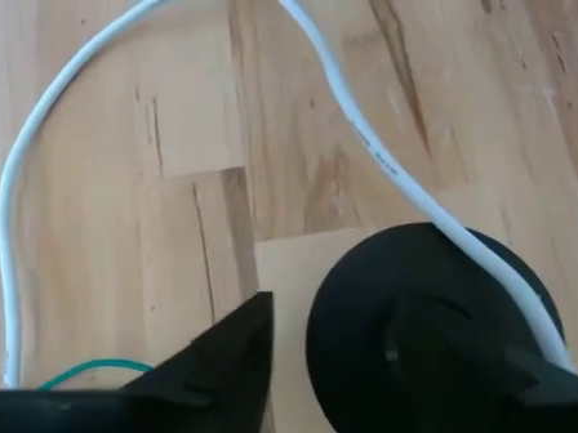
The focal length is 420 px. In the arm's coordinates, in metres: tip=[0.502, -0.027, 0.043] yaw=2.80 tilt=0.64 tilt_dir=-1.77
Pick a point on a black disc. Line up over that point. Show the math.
Black disc: pixel (405, 262)
Spot straight below the gripper: (340, 310)
Error right in the picture ≈ 0.019 m
Error up in the picture ≈ 0.013 m
Picture right, in the arm's axes = (cos(yaw), sin(yaw)) = (cos(2.80), sin(2.80)) = (-0.942, 0.335)
Picture up, in the arm's axes = (-sin(yaw), cos(yaw)) = (-0.335, -0.942)
Move = error right · picture right + error up · picture up = 0.019 · (-0.942, 0.335) + 0.013 · (-0.335, -0.942) = (-0.022, -0.006) m
Target = tip + move = (0.502, -0.027) + (-0.022, -0.006) = (0.480, -0.033) m
Length of the move = √((-0.022)² + (-0.006)²) = 0.023 m
Lined up already (within 0.02 m)? 0.023 ≥ 0.02, so no
